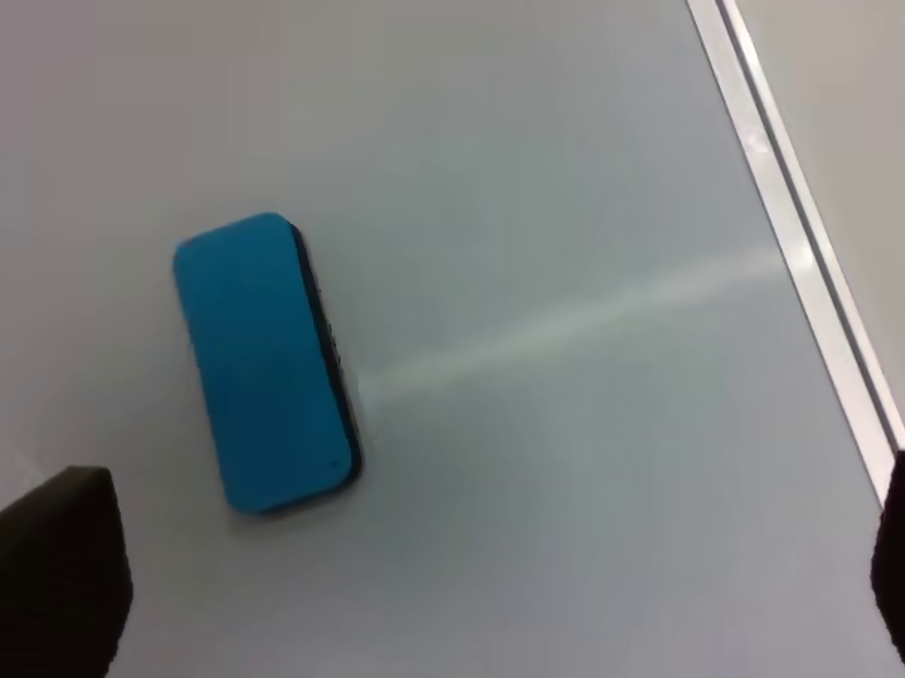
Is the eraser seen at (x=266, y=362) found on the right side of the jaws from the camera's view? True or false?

false

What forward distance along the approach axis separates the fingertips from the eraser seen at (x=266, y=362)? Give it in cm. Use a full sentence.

Measured along the approach axis, the fingertips are short of the eraser seen at (x=266, y=362) by 23.6 cm.

